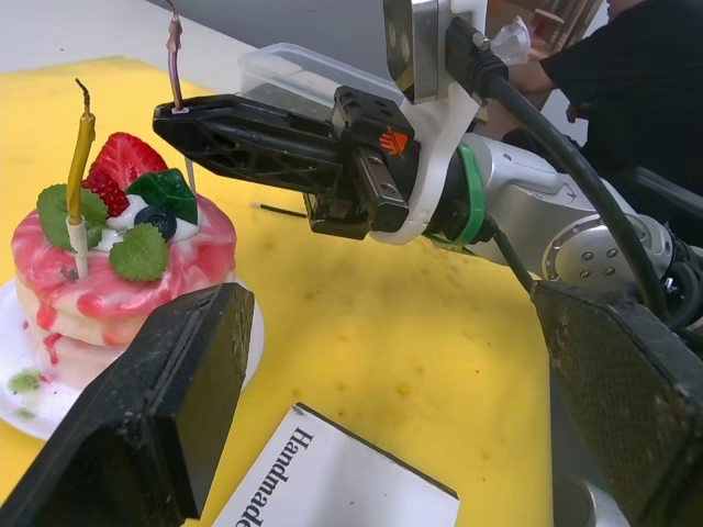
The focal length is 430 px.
How far is the spot at [548, 489] from where the picture was taken? (Unit: inches) Reply in plain English. Answer: Roughly 8.7 inches from the viewpoint.
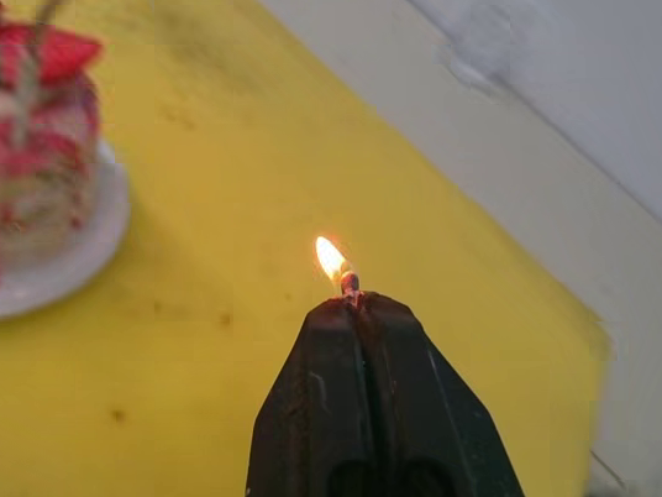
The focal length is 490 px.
How far is the spot at [450, 66] from where the picture was taken? (Unit: inches) Reply in plain English. Answer: Roughly 19.1 inches from the viewpoint.
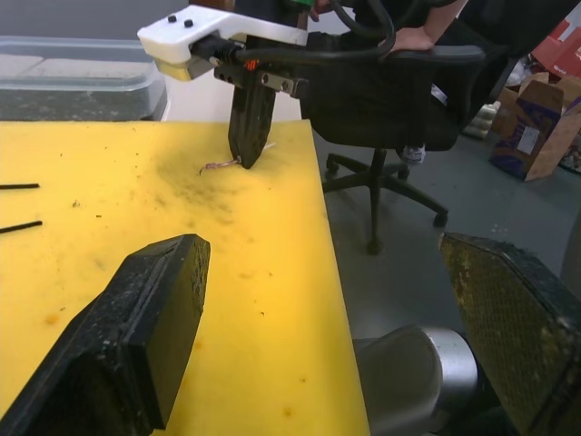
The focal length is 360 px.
How far is the spot at [150, 369] from where the picture was taken? (Unit: inches) Reply in plain English. Answer: Roughly 2.3 inches from the viewpoint.
